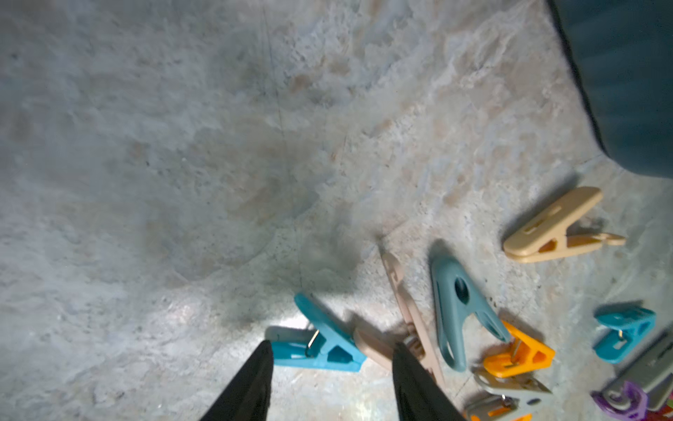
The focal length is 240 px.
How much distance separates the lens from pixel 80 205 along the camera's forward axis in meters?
0.084

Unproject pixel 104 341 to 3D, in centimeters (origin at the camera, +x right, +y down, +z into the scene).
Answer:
(-9.1, 4.8, 9.4)

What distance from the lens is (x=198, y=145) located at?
0.294 feet

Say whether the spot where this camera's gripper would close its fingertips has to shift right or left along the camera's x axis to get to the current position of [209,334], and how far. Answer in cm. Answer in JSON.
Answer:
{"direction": "left", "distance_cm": 5.4}

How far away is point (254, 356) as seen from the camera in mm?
83

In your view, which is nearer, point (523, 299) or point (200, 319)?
point (200, 319)

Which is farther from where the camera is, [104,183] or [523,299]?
[523,299]

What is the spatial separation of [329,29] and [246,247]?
8.9 centimetres

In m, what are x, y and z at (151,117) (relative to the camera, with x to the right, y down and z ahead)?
(-0.065, -0.032, 0.085)

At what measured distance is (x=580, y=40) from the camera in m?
0.108

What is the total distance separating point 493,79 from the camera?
0.370 feet

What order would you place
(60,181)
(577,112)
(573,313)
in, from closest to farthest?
1. (60,181)
2. (577,112)
3. (573,313)

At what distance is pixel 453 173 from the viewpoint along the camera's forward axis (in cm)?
11.6

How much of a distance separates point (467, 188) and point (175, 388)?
16.2cm

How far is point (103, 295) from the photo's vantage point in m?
0.091

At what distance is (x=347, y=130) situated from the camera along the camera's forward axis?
0.101 m

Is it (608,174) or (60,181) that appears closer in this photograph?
(60,181)

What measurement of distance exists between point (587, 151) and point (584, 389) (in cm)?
16.3

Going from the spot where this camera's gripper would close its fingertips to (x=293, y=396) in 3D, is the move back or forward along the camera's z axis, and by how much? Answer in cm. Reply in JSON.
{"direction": "forward", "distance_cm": 2.2}

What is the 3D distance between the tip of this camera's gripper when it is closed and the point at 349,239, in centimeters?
4.3

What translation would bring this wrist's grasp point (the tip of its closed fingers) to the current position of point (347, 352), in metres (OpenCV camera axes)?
(0.007, 0.013, 0.019)

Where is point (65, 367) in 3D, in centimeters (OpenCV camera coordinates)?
(-10.5, 5.6, 9.2)

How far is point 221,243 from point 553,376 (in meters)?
0.229

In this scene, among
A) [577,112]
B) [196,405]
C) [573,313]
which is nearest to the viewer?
[196,405]

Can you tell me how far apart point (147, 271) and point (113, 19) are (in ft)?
0.273

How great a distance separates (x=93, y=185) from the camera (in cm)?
8.4

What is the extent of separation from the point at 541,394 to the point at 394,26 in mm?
207
